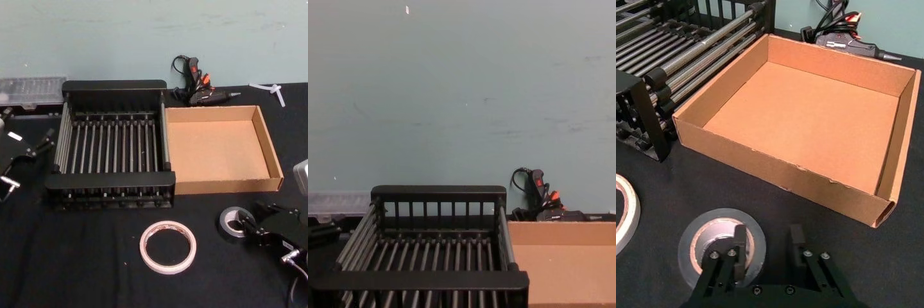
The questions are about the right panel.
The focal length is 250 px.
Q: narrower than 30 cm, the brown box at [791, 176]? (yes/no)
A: Yes
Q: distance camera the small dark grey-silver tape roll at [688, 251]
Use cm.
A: Looks like 18.1 cm.
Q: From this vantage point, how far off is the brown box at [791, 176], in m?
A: 0.210 m from the camera.
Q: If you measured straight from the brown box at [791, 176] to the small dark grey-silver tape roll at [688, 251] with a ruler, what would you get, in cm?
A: Roughly 9.8 cm in a straight line.
